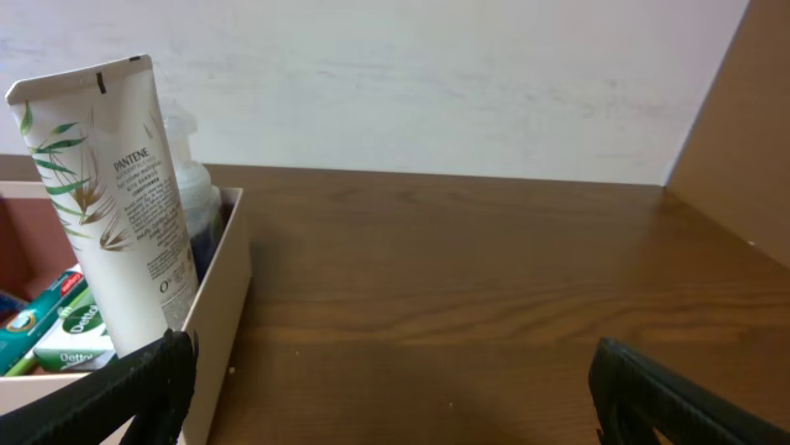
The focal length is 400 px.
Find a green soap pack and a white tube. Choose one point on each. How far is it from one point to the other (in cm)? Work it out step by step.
Green soap pack: at (75, 347), depth ≈ 26.1 cm
White tube: at (83, 110), depth ≈ 15.8 cm
Difference across the image ≈ 15.3 cm
Depth difference = 26.1 - 15.8 = 10.3 cm
Total distance = √(difference across the image² + depth difference²) = √(15.3² + 10.3²) = 18.4 cm
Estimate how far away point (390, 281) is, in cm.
39.4
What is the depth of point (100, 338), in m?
0.268
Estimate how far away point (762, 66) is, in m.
0.535
